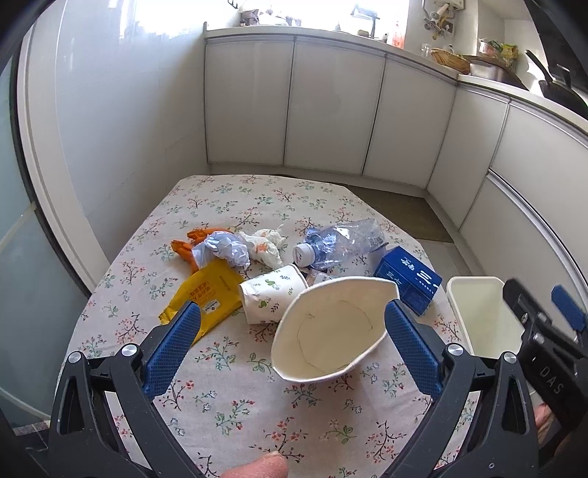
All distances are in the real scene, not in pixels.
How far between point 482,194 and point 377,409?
877 mm

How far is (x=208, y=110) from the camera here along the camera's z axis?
0.88m

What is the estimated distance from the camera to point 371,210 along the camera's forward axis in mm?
532

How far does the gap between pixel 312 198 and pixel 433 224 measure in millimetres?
804

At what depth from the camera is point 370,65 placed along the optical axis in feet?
2.35

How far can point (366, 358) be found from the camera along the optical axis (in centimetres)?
25.1

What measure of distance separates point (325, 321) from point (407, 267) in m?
0.18

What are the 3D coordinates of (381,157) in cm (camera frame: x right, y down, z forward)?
(43.4, -41.3, 100.9)

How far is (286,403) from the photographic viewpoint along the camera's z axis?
0.20 meters

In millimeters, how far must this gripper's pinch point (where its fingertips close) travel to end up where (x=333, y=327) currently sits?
136

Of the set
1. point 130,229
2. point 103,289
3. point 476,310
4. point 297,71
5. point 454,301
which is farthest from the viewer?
point 297,71

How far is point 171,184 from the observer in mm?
741

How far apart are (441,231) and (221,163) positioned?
1161 mm

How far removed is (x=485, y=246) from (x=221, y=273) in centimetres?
89.0

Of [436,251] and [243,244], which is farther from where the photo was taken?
[436,251]

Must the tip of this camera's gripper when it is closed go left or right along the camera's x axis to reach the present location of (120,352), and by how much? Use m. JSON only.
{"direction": "left", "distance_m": 0.064}

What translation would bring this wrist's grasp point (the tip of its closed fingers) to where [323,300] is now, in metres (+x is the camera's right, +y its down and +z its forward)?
(0.029, 0.024, 0.086)

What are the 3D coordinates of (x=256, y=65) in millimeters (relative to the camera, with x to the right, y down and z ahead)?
(-160, -746, 745)

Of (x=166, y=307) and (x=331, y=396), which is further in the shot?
(x=166, y=307)

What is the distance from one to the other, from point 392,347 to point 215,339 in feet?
0.76

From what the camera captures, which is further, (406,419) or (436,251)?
(436,251)

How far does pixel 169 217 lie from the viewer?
16.36 inches

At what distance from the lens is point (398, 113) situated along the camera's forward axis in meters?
0.85

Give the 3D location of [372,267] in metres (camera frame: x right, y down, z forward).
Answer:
(0.134, 0.046, 0.367)

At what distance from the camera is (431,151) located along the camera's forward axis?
37.44 inches

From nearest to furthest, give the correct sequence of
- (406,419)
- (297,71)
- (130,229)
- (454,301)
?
(406,419), (454,301), (130,229), (297,71)

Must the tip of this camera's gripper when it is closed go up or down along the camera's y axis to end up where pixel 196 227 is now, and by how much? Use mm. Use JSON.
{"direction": "up", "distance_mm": 60}
